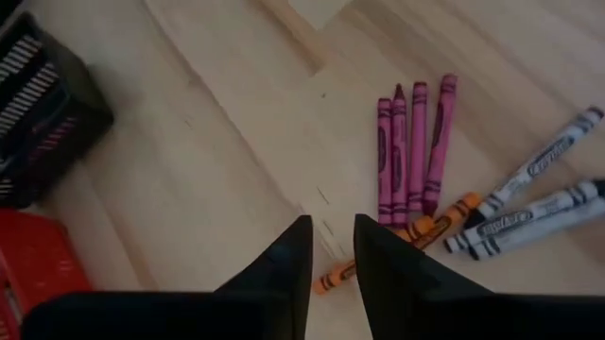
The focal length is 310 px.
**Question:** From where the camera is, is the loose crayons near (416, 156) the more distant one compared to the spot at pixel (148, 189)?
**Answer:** no

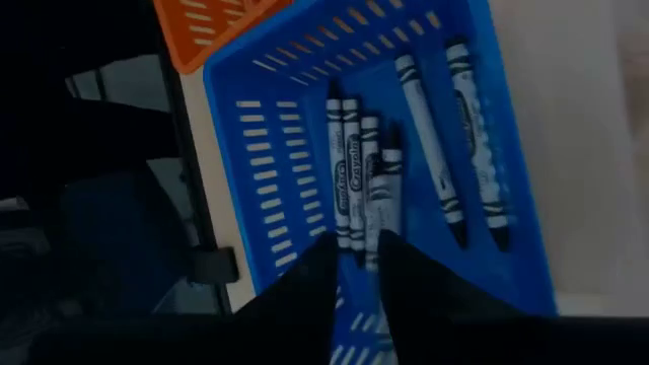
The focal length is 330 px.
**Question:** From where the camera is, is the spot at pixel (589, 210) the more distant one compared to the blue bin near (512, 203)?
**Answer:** yes

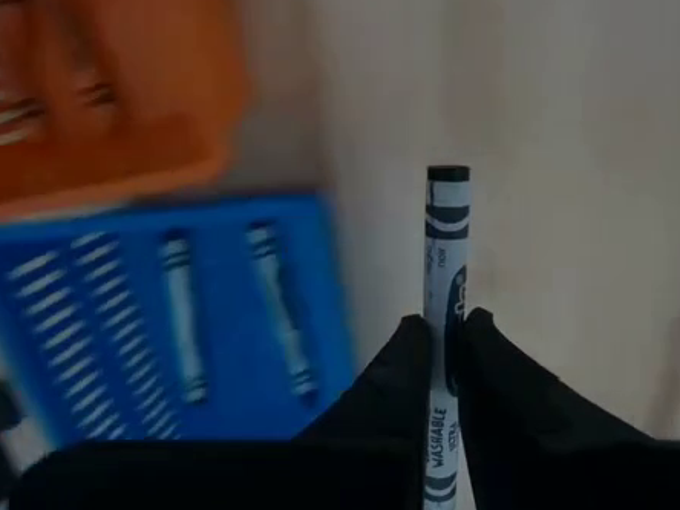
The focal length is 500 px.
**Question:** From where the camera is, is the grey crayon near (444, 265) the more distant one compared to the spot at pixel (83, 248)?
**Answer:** no

